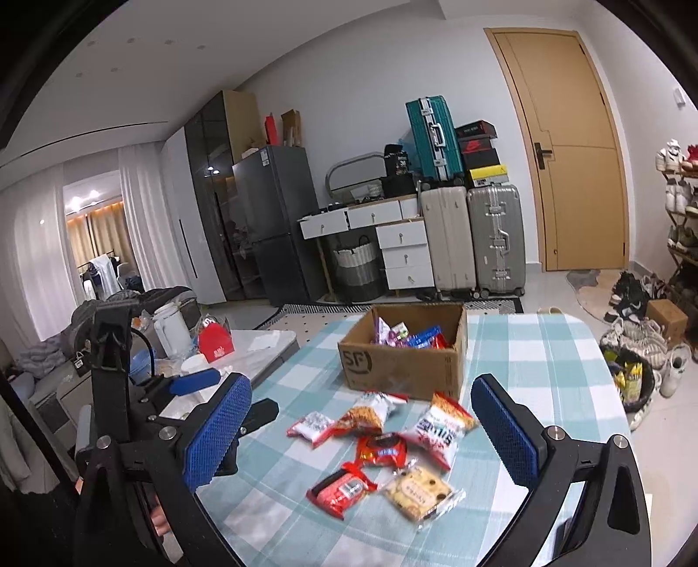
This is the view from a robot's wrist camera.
Query: What's the camera depth reading for point x=516, y=146?
Result: About 152.6 centimetres
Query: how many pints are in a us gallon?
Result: 8 pints
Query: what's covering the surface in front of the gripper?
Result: a blue-and-white checked tablecloth
Query: How far away does the table at x=545, y=380 sit from the point where this was shot?
Result: About 34.8 centimetres
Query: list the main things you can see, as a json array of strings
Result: ["cardboard box", "snack packets", "tablecloth", "suitcases", "fridge", "white desk with drawers", "wooden door", "shoes", "curtains", "robot grippers"]
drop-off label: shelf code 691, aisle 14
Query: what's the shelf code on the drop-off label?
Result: the shelf code is 691.
Query: How far is the table at x=545, y=380 from point x=422, y=307?
Result: About 26.4 centimetres
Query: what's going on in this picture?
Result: two black gripper arms with blue pads reach over a table with packaged snacks and an open cardboard box, in a room with suitcases, a fridge and shoes in the background.
